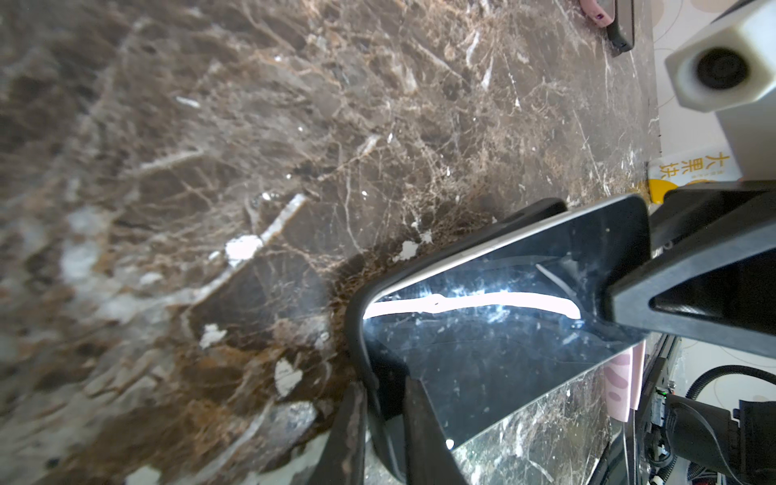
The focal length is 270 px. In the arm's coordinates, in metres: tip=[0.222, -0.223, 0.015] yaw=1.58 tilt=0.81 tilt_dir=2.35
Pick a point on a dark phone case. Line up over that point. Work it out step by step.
Dark phone case: pixel (359, 304)
Going straight down, the gripper lands at: (382, 399)
Gap right in the image: about -0.010 m
Gap up in the image: about 0.032 m
Image right, in the arm's axes = (cos(yaw), sin(yaw)) = (cos(1.58), sin(1.58)) = (-0.009, 1.000)
Image up, in the arm's axes = (-sin(yaw), cos(yaw)) = (-1.000, -0.009)
Move = gap right * image right + gap up * image up = -0.010 * (-0.009, 1.000) + 0.032 * (-1.000, -0.009) = (-0.032, -0.010) m
Goal = tip + move = (0.222, -0.223) + (-0.032, -0.010) = (0.190, -0.233) m
Length of the move = sqrt((-0.032)^2 + (-0.010)^2) = 0.034 m
Lined up to begin with (within 0.02 m)? 0.034 >= 0.02, so no
